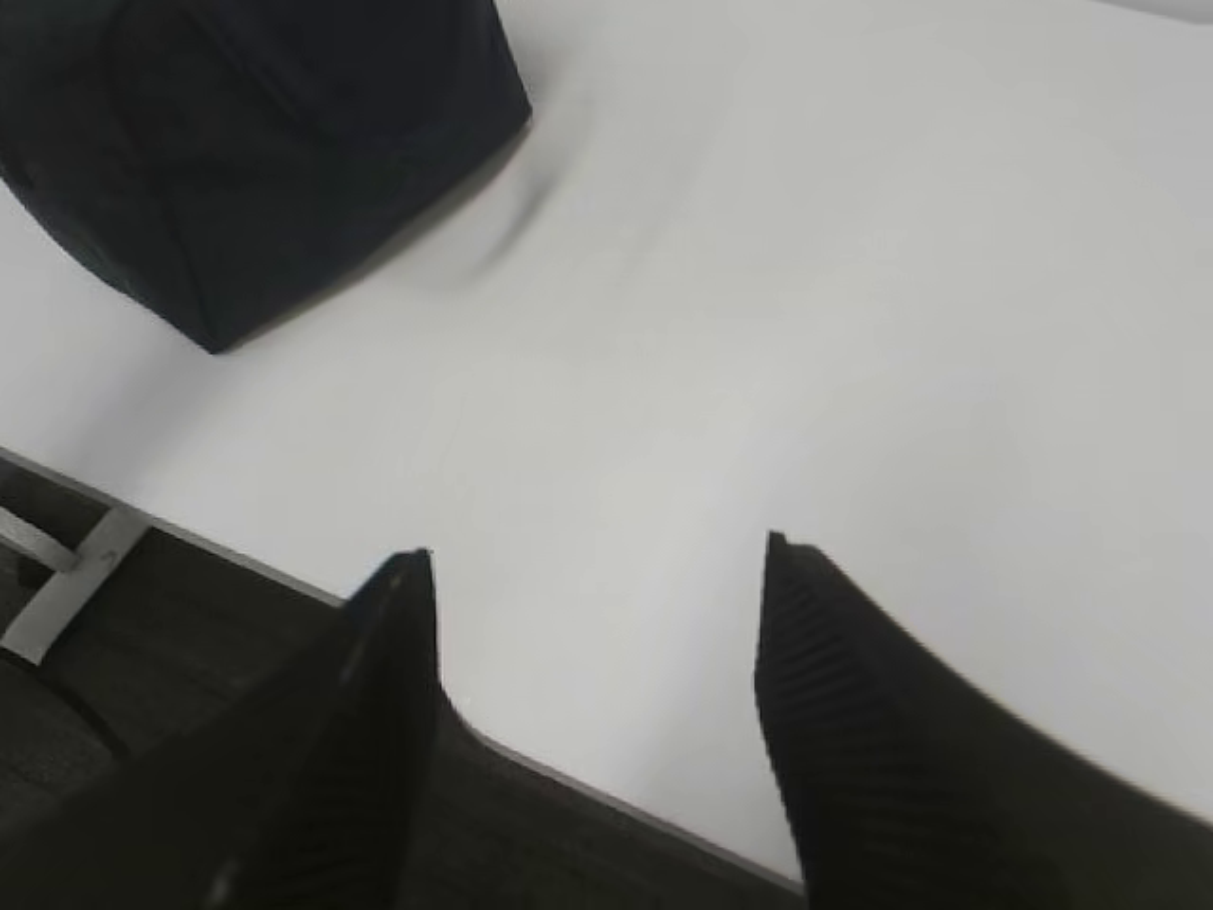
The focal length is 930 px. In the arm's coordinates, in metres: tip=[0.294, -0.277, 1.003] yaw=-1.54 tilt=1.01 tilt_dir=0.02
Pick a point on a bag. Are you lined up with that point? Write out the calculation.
Bag: pixel (220, 152)
Where the gripper would land if lowered straight down: (575, 880)
Gap right in the picture ~ -0.153 m
Gap up in the picture ~ 0.269 m
Picture right, in the arm's axes = (cos(yaw), sin(yaw)) = (cos(-1.54), sin(-1.54)) = (0.031, -1.000)
Picture up, in the arm's axes = (-sin(yaw), cos(yaw)) = (1.000, 0.031)
Move = gap right * picture right + gap up * picture up = -0.153 * (0.031, -1.000) + 0.269 * (1.000, 0.031) = (0.264, 0.161) m
New position = tip + move = (0.294, -0.277) + (0.264, 0.161) = (0.558, -0.116) m
Length of the move = sqrt(0.264**2 + 0.161**2) = 0.309 m
Lined up (within 0.02 m)? 0.309 >= 0.02, so no
